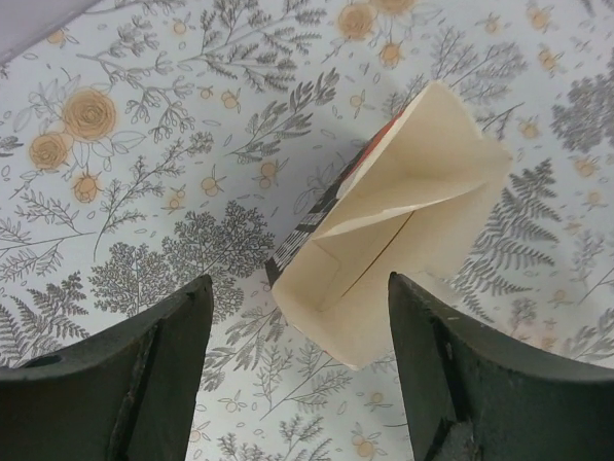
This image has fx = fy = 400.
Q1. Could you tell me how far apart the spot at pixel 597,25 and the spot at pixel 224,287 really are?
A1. 38.3 cm.

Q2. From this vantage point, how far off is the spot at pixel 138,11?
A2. 31.0 cm.

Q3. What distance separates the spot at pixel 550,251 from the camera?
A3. 33.8 cm.

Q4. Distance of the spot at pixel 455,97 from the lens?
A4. 19.6 cm.

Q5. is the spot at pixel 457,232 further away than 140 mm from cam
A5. Yes.

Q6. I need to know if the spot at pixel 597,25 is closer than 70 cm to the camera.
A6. Yes.

